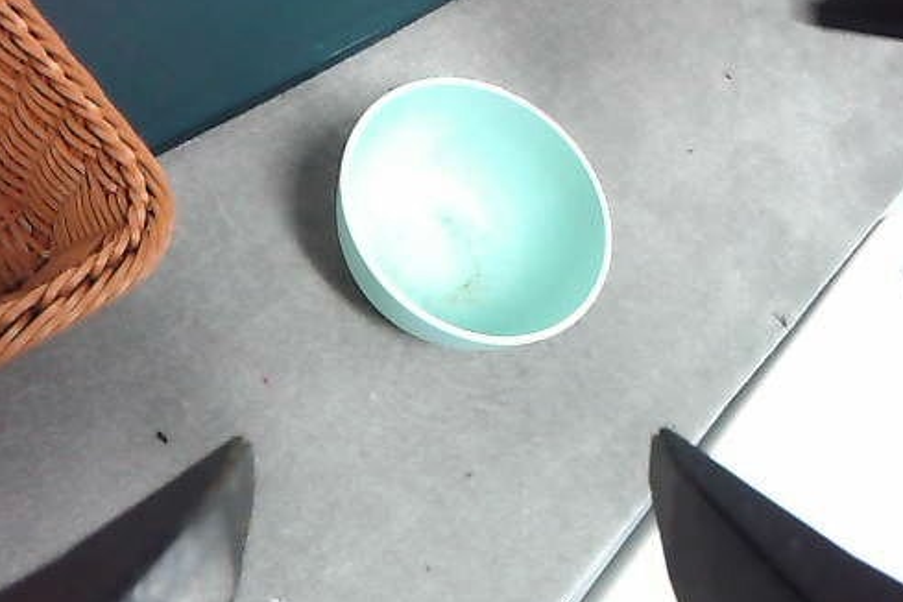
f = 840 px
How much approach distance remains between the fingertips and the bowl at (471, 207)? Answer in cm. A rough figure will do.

Approximately 29 cm.

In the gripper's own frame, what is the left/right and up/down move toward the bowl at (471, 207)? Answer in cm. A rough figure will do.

Right by 1 cm, down by 5 cm.

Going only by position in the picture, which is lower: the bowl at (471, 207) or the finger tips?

The finger tips.

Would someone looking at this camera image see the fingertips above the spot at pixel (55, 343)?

No.

